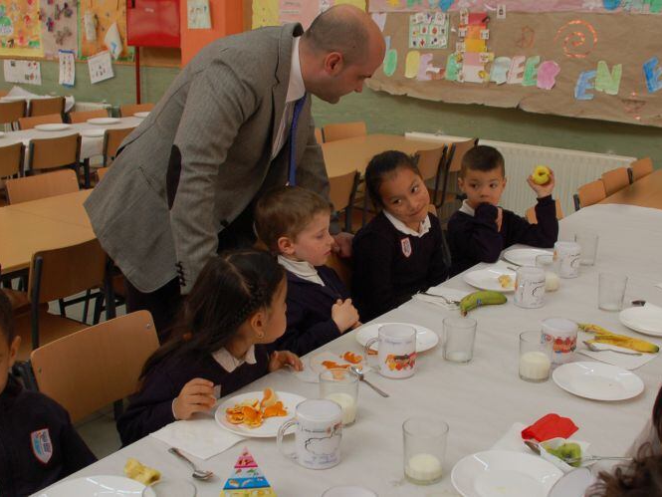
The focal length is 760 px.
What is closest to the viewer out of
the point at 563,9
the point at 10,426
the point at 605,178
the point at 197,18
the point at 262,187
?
the point at 10,426

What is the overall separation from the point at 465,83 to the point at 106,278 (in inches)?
144

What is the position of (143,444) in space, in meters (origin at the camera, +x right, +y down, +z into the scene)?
(-0.37, 0.39, 1.53)

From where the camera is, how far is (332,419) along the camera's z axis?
4.62 feet

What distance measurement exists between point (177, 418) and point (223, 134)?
0.85 m

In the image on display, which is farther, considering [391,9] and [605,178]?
[391,9]

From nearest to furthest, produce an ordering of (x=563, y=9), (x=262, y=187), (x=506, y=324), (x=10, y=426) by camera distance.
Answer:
(x=10, y=426) < (x=506, y=324) < (x=262, y=187) < (x=563, y=9)

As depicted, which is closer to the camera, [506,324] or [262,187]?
[506,324]

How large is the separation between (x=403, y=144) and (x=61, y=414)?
429 centimetres

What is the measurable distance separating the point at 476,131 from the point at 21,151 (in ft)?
11.0

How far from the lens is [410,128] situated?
6.43m

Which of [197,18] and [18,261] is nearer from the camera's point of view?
[18,261]

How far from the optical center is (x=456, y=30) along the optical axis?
19.2 feet

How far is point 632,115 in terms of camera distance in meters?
5.21

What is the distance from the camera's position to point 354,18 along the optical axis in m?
2.24

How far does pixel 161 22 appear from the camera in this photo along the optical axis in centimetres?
743

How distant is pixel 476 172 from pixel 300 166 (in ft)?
2.46

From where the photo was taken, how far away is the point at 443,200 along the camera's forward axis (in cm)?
543

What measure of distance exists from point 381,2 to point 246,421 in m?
5.23

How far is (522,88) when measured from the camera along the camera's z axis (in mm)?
5646

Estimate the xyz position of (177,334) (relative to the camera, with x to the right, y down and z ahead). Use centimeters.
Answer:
(-36, 20, 182)

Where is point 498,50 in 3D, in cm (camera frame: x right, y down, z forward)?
(127, -150, 569)

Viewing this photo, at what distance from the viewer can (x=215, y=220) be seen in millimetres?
2471
